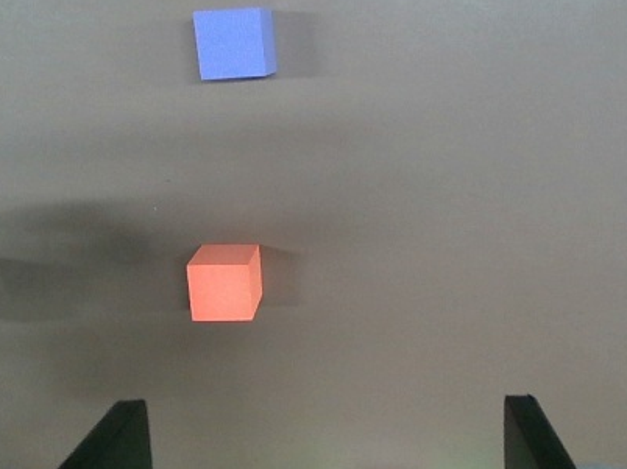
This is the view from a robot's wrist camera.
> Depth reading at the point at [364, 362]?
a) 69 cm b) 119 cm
a) 69 cm
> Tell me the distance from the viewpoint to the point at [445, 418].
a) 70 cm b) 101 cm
a) 70 cm
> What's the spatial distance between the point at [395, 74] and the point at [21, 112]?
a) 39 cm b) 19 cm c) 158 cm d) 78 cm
a) 39 cm
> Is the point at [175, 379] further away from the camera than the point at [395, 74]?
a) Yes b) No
a) Yes
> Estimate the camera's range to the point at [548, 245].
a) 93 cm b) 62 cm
b) 62 cm
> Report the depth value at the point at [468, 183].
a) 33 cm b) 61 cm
b) 61 cm
